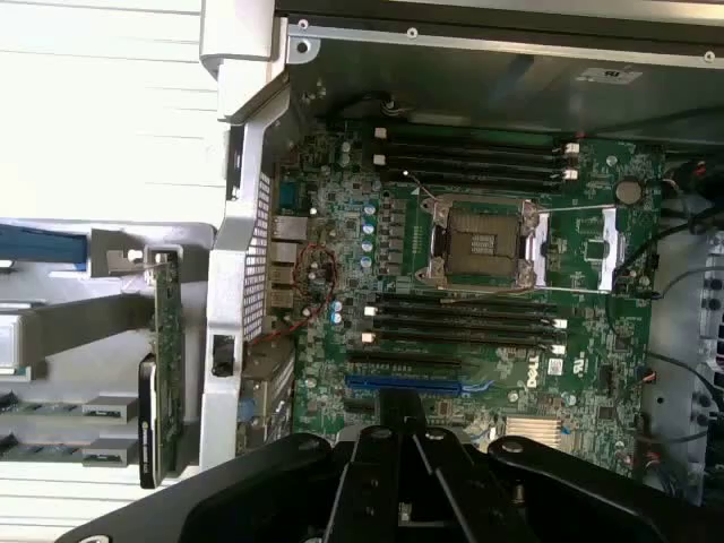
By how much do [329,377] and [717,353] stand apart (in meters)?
0.323

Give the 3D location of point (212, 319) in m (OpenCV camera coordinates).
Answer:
(-0.069, 0.020, 0.207)

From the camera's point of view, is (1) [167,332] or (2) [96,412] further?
(2) [96,412]

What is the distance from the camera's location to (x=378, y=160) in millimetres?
339

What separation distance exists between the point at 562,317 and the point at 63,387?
16.19 inches

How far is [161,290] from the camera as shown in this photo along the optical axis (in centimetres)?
29.9

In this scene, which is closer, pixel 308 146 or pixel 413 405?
pixel 413 405

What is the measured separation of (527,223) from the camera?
354mm

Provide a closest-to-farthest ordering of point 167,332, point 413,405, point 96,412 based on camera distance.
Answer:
point 413,405 → point 167,332 → point 96,412

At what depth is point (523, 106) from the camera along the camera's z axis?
1.004 feet

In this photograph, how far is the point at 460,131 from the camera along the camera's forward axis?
356mm

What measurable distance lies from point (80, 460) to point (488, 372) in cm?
33.8

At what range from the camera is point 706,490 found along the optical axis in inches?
14.12

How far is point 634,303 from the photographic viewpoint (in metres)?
0.363

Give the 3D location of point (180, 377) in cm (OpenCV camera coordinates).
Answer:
(-14.3, 8.0, 35.1)

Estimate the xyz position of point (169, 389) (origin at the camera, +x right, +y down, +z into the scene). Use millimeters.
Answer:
(-139, 82, 321)

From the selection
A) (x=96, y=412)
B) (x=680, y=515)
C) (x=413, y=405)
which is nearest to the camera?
(x=680, y=515)

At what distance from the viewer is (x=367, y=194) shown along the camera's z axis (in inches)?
14.08

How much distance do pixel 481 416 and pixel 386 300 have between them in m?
0.125

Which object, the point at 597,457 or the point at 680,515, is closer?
the point at 680,515

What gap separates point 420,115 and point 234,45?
17.9 cm

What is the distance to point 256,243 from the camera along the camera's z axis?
244 mm

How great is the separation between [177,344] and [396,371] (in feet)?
0.565
